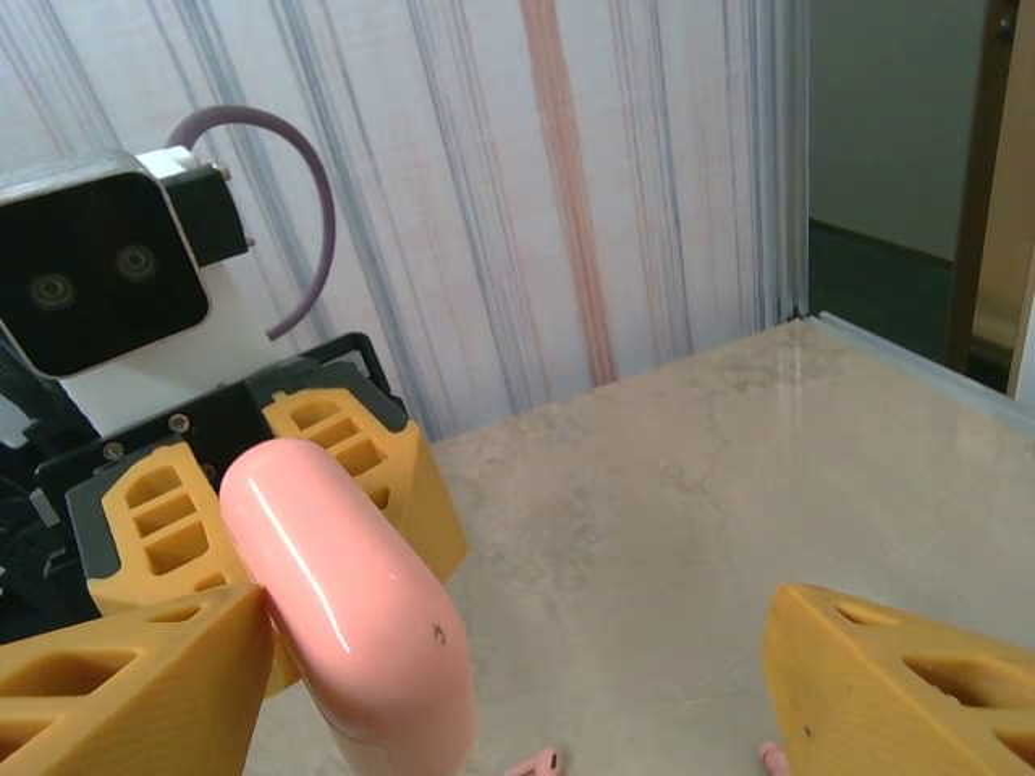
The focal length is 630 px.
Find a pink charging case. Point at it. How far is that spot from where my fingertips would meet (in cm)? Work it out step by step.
Where the fingertips would meet: pixel (526, 626), depth ≈ 9.4 cm
Pink charging case: pixel (367, 621), depth ≈ 8.2 cm
Ahead = object depth - fingertip depth = 8.2 - 9.4 = -1.2 cm
Right of the fingertips ≈ -2.1 cm
Down from the fingertips ≈ -0.5 cm
Distance = √(ahead² + right² + down²) = √((-1.2)² + (-2.1)² + (-0.5)²) = 2.5 cm
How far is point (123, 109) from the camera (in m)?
0.55
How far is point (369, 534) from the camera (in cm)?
9.4
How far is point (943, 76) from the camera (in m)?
2.16
